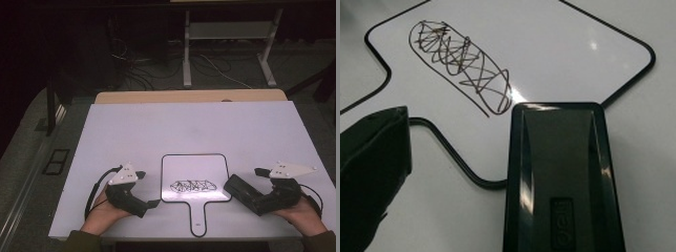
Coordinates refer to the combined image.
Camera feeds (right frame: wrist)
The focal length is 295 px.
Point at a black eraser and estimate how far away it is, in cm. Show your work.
Position in the image: (564, 176)
Edge pixels: (509, 179), (613, 179)
Apparent span = 613 − 509 = 104 px
Physical span ≈ 4.7 cm
Depth = focal length × physical span / apparent span = 295 × 4.7 / 104 = 13.3 cm
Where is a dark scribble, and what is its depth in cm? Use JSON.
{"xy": [458, 63], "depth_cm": 22.9}
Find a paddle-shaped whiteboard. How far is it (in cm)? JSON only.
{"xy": [551, 34], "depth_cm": 24.2}
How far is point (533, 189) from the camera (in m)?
0.13
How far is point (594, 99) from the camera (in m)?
0.19
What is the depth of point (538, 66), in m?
0.22
